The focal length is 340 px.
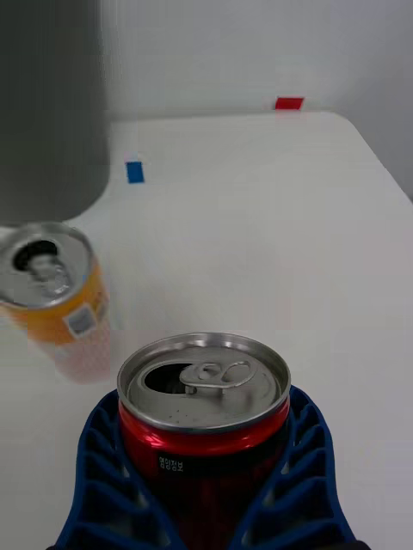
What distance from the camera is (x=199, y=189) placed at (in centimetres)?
39.1

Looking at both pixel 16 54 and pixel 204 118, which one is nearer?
pixel 16 54

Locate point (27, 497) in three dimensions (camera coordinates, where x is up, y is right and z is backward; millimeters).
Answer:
(-147, -118, -222)

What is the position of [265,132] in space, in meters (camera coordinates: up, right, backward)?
(0.198, 0.083, -0.464)

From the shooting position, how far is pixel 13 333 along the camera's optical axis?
0.279 metres

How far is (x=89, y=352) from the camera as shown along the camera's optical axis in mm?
214

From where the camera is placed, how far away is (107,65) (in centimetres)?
38.9

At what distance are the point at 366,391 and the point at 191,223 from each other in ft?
0.755

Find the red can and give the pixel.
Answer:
(202, 412)

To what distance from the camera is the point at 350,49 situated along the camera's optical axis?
1.445ft

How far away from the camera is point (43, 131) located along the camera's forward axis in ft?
0.852

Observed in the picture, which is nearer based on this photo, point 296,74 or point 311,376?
point 311,376

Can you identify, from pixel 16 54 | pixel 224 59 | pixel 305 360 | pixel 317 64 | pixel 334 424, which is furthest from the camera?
pixel 317 64

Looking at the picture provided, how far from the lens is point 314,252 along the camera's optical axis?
14.18 inches

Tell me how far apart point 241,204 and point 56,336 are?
264 mm

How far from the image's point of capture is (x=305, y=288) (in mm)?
335

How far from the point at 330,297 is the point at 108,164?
0.915 ft

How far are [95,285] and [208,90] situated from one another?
1.225 feet
